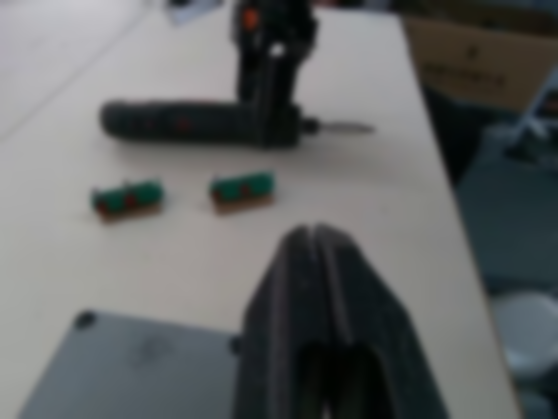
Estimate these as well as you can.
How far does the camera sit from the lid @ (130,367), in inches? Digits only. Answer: 4.8
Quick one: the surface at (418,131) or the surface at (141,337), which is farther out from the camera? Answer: surface at (418,131)
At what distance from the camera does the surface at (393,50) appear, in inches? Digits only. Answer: 18.8
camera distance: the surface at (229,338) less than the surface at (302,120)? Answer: yes
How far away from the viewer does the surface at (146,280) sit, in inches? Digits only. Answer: 8.3
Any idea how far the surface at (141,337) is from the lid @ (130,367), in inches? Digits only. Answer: 0.4
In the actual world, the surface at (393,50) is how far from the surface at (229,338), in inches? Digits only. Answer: 18.7
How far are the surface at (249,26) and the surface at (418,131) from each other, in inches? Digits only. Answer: 7.6
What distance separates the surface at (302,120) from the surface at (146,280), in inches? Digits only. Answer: 6.9
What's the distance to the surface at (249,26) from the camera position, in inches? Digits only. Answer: 9.4
